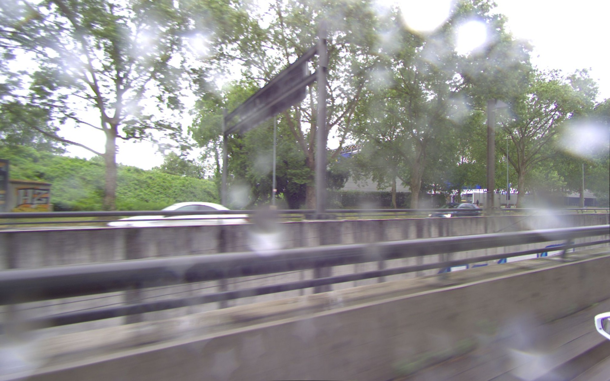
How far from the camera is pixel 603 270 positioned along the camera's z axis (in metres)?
4.43

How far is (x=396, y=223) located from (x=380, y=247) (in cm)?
128

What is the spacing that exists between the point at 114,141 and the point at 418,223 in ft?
62.3

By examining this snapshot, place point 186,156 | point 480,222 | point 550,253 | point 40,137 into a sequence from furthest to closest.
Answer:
point 40,137, point 186,156, point 550,253, point 480,222

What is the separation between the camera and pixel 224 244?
9521mm

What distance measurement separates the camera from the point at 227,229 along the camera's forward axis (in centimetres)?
957

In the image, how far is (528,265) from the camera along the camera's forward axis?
61.3 feet

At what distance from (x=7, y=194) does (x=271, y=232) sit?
65.4ft

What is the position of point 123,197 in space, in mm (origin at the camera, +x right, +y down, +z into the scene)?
(-17449, 471, 29646)

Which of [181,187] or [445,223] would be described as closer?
[445,223]

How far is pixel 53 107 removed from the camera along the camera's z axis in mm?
18287

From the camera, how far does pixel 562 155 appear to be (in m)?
47.3

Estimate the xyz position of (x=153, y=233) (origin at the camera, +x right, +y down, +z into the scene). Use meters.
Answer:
(-4.20, 1.08, 8.54)

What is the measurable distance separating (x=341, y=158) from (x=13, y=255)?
3094 centimetres

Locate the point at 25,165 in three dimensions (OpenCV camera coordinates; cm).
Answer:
(-2480, -227, 2754)

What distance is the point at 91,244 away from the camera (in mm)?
7784

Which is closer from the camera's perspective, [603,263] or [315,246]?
[603,263]

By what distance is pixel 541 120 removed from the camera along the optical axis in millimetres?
45930

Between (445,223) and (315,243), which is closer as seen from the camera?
(315,243)

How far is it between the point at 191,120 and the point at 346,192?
84.2 feet

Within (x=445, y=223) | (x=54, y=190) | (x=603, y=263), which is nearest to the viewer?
(x=603, y=263)

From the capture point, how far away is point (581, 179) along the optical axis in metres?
70.6

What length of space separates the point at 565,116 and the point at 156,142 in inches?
2050
